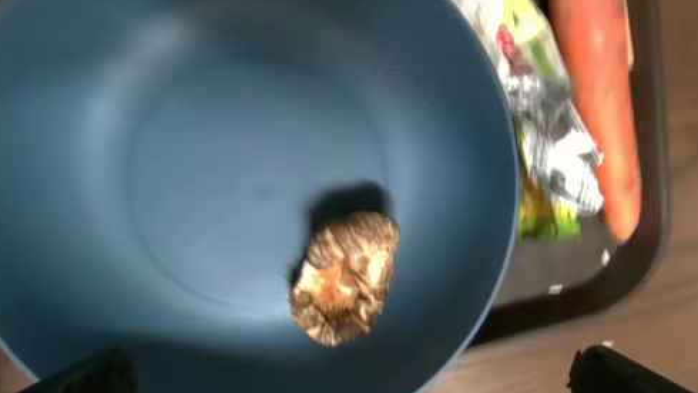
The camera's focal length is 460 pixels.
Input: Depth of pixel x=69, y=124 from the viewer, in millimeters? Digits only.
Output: 185
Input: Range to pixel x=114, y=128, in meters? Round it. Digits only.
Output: 0.20
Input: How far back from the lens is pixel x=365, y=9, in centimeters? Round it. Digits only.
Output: 18
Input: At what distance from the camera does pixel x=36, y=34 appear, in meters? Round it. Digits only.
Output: 0.16
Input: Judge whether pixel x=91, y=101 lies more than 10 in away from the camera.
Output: Nope
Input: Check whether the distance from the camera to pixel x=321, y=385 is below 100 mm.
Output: Nope
